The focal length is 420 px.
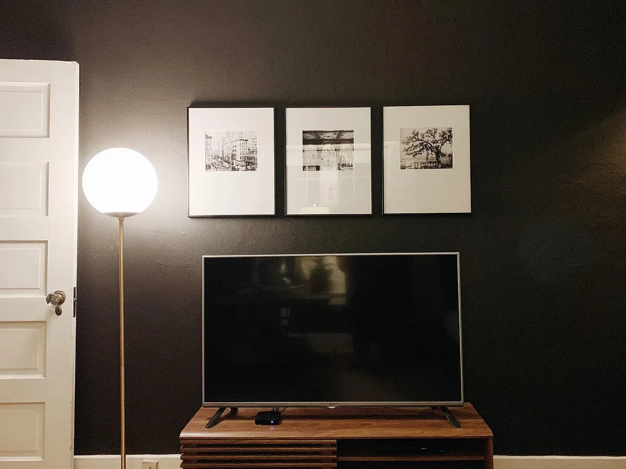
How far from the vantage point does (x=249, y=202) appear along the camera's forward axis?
217 cm

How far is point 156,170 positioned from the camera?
221 cm

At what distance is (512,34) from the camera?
7.17 ft

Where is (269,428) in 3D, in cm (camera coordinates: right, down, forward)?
(-18, 82, 180)

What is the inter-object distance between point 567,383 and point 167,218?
2.21 meters

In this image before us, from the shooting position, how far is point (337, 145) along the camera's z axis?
2.17 m

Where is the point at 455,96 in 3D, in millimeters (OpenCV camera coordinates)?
(739, -714, 2191)

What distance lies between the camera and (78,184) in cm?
221

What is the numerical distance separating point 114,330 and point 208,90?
4.40ft

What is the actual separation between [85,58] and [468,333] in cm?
245

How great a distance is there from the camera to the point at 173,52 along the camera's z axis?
222 centimetres

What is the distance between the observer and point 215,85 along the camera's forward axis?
2211 millimetres

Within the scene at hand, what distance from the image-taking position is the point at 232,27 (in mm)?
2211

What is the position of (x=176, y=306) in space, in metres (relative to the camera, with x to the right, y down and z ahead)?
(-0.71, 0.37, 2.20)

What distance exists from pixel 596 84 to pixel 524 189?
645 millimetres

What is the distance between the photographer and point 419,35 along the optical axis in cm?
220

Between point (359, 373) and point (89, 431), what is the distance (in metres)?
1.44

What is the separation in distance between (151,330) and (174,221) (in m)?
0.58
